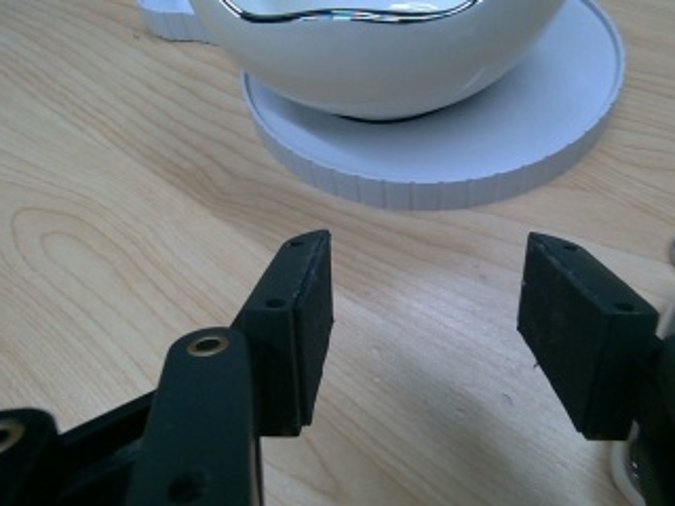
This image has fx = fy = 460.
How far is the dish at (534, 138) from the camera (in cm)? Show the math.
True size ≈ 14.2 cm
Edge pixels: (278, 159), (623, 80)
Size in pixels = √((623 - 278)² + (159 - 80)²) = 354 px
Depth = focal length · true size / size in pixels = 460 · 14.2 / 354 = 18.5 cm
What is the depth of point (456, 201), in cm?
16.9
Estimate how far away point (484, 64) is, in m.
0.140
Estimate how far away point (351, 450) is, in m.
0.129
